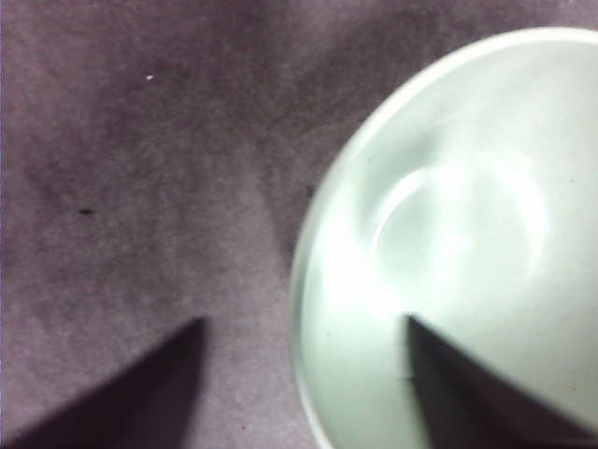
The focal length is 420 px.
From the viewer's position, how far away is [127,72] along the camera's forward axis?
13.7cm

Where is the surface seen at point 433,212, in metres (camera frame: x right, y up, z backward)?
(0.047, 0.005, -0.157)

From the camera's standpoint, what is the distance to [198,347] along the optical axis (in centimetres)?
10.5

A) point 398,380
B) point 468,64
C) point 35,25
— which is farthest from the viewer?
point 398,380

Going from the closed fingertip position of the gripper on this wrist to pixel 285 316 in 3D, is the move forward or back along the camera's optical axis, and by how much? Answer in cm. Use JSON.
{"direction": "forward", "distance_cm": 3.6}

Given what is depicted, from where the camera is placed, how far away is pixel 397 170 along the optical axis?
0.15 m

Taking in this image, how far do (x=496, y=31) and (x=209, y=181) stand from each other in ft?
0.39

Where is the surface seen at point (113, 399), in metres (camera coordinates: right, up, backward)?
(-0.036, -0.033, -0.080)

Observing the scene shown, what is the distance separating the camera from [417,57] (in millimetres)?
155

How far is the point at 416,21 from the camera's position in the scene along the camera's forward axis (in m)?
0.15

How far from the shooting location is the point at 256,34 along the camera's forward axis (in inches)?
5.65

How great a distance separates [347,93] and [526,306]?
0.11 metres

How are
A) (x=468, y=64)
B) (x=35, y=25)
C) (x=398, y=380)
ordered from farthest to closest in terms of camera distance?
(x=398, y=380) → (x=35, y=25) → (x=468, y=64)

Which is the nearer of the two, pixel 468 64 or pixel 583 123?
pixel 468 64

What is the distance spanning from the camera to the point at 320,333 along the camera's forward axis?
0.461 ft

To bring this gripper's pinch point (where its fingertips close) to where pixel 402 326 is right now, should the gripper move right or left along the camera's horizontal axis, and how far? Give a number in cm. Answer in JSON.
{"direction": "right", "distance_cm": 2.4}

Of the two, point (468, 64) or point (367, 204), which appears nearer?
point (468, 64)

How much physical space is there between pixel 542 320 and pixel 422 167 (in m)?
0.08

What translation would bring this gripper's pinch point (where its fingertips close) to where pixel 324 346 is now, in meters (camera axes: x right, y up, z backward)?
(0.005, -0.011, -0.017)

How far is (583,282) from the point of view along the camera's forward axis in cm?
16.2

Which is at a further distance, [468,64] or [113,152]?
[113,152]

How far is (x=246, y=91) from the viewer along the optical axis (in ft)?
0.48

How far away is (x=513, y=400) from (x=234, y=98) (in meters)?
0.12

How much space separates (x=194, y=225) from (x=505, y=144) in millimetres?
112

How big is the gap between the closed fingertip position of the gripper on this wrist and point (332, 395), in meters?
0.03

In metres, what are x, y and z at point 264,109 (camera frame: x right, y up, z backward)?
(-0.014, 0.040, -0.147)

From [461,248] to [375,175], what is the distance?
4.7 centimetres
